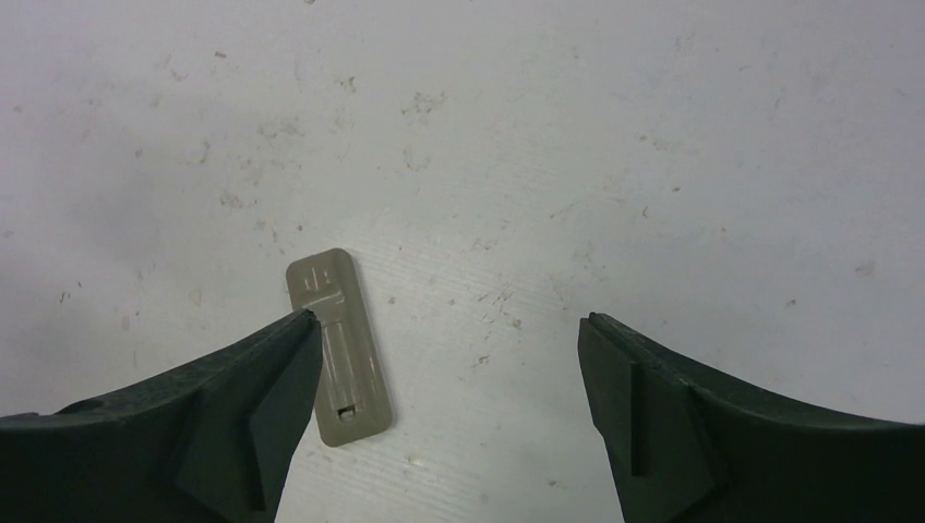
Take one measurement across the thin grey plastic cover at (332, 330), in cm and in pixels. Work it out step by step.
Real size ≈ 13.0 cm
Opposite edges: (313, 255), (360, 438)
Size in the image = √((360 − 313)² + (438 − 255)²) = 189 px
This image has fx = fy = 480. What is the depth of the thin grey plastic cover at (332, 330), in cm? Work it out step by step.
Distance = focal length × real size ÷ size in the image = 480 × 13.0 ÷ 189 = 33.0 cm
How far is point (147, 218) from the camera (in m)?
0.382
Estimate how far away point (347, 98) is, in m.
0.389
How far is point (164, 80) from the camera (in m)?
0.414
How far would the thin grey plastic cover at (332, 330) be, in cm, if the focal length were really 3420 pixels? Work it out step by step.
Distance = focal length × real size ÷ size in the image = 3420 × 13.0 ÷ 189 = 235.2 cm
